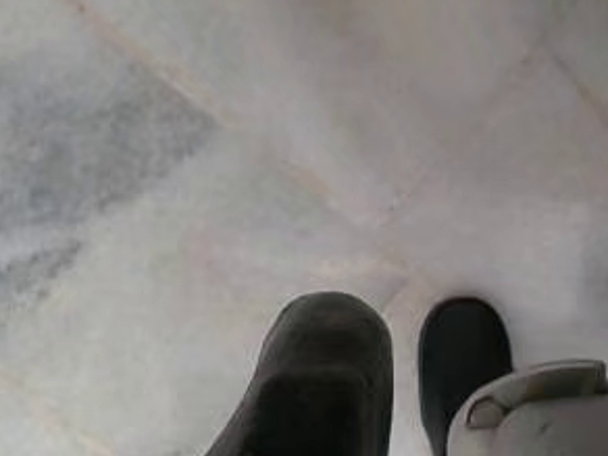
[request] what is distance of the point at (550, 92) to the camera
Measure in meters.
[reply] 0.611 meters
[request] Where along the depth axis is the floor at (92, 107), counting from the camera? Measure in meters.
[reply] 0.655 meters
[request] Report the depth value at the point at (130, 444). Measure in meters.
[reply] 0.652 meters
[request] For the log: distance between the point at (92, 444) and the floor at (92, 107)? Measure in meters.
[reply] 0.249 meters
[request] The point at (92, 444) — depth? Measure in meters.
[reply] 0.656 meters
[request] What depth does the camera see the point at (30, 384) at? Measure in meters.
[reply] 0.662 meters
